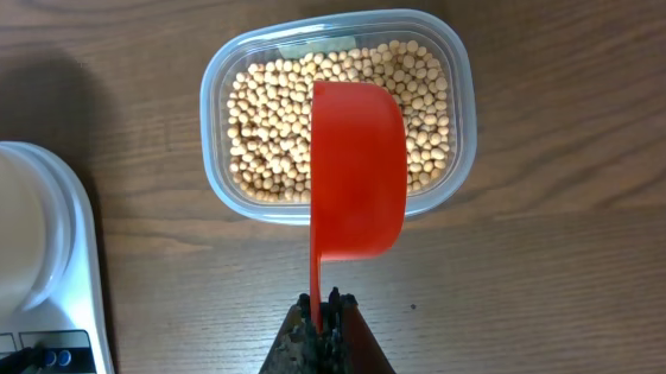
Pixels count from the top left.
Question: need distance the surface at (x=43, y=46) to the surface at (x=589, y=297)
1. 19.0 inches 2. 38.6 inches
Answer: 1

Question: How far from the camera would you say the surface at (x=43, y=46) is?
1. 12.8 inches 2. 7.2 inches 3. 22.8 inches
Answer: 1

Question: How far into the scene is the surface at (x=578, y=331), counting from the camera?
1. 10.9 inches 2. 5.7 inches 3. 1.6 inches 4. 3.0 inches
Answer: 1

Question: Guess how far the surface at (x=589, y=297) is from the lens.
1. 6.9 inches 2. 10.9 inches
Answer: 2

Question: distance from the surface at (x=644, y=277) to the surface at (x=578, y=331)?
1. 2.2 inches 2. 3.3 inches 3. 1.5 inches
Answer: 1

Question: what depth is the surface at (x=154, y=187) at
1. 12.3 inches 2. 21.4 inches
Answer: 1

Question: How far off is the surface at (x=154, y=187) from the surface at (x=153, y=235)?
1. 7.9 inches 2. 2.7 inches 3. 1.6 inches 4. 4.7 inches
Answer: 3

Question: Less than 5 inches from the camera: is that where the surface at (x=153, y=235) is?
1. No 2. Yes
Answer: 1

